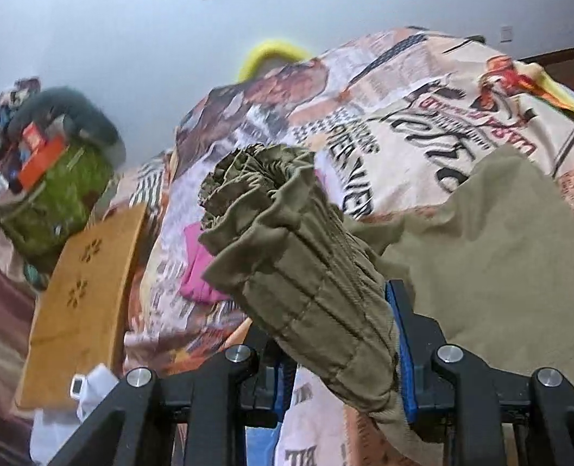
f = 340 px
Operator: Find the distance between the wooden board at pixel column 83, row 291 and the newspaper-print bedspread at pixel column 452, row 118.
Robot: My estimate is 0.789 m.
Operator: Is it the point at column 522, row 345 or the wooden board at pixel column 83, row 291 that's closer to the camera?
Robot: I'd say the point at column 522, row 345.
Operator: Tell me the distance from the camera to the gathered elastic waistband at pixel column 289, row 248.
Robot: Approximately 0.085 m.
Operator: Tell me which of the newspaper-print bedspread at pixel column 452, row 118 and the pants at pixel column 517, row 253 is more distant from the lens.
Robot: The newspaper-print bedspread is further away.
